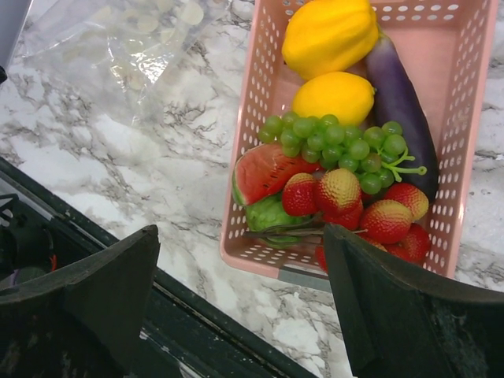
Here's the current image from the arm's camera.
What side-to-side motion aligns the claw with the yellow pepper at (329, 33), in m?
Probably 0.079 metres to the right.

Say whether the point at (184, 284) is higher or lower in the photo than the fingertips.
In the photo, the point at (184, 284) appears lower than the fingertips.

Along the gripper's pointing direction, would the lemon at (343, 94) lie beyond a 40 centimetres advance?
nope

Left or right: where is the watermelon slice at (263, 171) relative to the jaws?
Should be right.

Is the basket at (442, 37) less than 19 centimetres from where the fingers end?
nope

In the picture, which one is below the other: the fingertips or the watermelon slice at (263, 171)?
In the picture, the fingertips are below the watermelon slice at (263, 171).

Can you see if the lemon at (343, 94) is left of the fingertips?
nope

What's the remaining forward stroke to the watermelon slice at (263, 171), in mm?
It's 126 millimetres.

